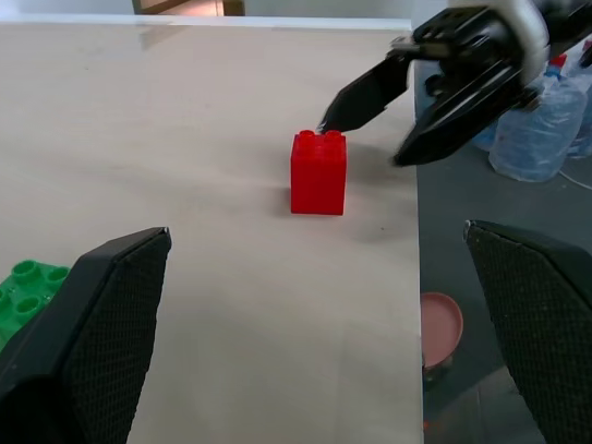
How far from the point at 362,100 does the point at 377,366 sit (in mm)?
173

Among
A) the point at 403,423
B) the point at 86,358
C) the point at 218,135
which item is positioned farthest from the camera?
the point at 218,135

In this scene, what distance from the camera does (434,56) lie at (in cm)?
25.0

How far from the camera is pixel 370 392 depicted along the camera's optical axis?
0.161 m

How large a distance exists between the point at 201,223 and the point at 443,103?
5.73 inches

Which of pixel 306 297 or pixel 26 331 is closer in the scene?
pixel 26 331

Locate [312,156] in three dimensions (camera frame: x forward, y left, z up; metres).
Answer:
(0.234, -0.009, 0.036)

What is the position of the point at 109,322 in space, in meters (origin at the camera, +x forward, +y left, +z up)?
(0.067, 0.030, -0.016)

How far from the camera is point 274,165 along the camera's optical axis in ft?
0.987

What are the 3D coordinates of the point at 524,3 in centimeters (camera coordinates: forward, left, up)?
(21.6, -11.5, 11.0)

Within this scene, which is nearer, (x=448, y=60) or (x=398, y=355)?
(x=398, y=355)

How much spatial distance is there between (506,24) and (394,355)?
7.00 inches

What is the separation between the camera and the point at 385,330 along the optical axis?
0.186 metres

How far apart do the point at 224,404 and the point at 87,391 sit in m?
0.103

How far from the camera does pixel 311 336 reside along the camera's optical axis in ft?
0.598

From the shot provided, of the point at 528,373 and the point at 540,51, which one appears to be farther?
the point at 540,51

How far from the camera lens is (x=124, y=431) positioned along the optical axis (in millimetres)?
72

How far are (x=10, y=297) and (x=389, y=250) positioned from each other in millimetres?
172

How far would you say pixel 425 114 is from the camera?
8.72 inches

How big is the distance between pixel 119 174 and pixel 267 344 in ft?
0.580

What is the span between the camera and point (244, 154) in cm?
31.3

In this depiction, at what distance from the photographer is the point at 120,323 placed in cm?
7.1

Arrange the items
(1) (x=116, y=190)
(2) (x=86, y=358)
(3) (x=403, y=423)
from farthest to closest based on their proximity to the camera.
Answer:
(1) (x=116, y=190) → (3) (x=403, y=423) → (2) (x=86, y=358)
